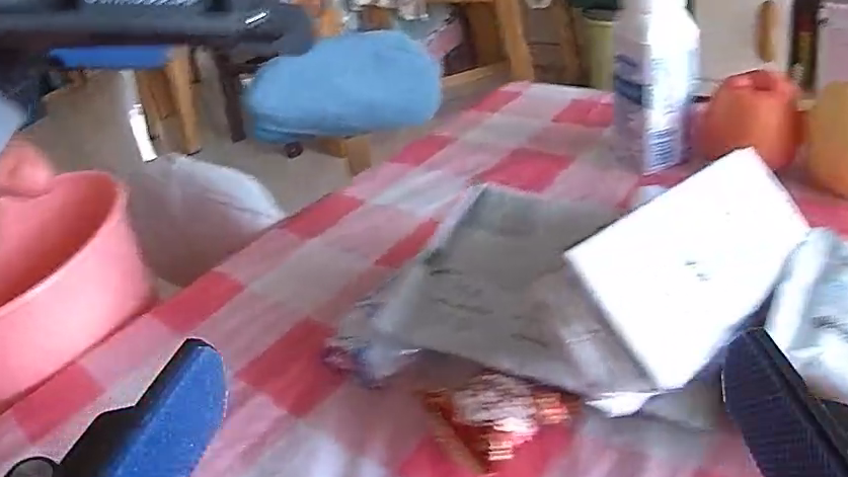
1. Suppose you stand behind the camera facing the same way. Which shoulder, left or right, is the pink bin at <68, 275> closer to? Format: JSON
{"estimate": "left"}
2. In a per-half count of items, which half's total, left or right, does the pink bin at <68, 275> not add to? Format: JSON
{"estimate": "right"}
